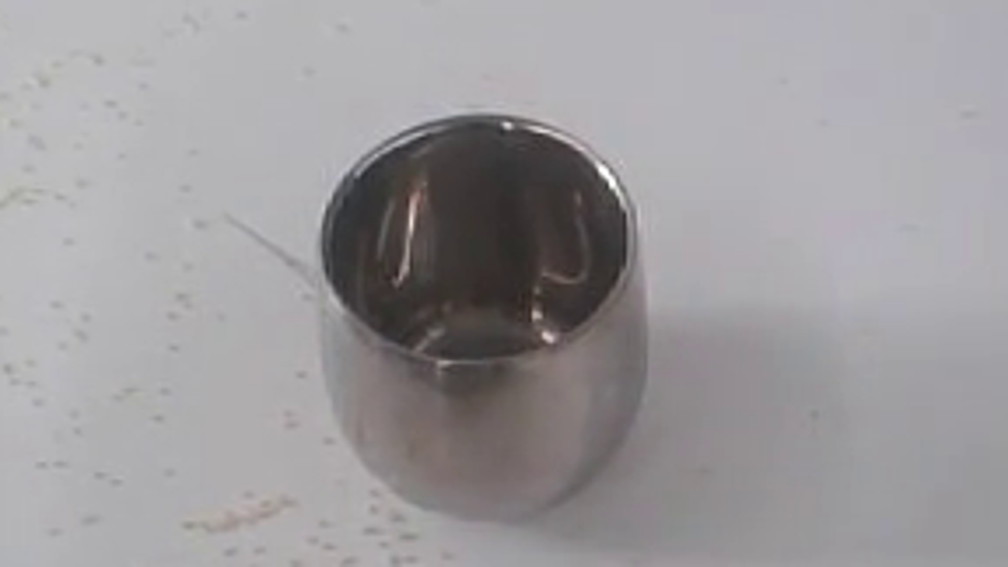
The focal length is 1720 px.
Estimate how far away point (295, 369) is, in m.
0.443
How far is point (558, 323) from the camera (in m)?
0.414
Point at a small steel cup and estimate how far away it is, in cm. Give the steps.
Position in the image: (481, 250)
Endpoints: (484, 117), (484, 516)
Size in pixels = 516 - 117 = 399 px
Physical size: about 9.0 cm
Depth = focal length * physical size / size in pixels = 1720 * 9.0 / 399 = 38.8 cm
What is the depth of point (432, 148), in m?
0.380
